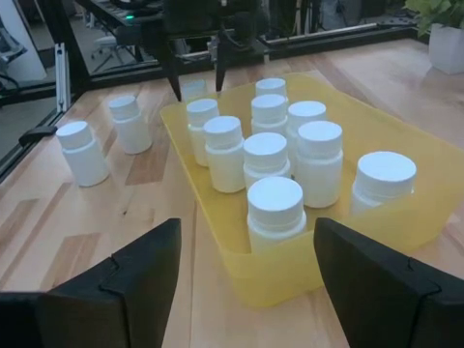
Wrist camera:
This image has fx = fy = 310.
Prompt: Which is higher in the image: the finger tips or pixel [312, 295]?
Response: the finger tips

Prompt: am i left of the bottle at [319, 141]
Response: yep

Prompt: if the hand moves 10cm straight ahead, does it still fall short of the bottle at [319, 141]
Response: yep

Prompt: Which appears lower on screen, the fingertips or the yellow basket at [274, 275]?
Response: the yellow basket at [274, 275]

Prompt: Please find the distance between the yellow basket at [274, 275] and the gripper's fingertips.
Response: roughly 3.9in

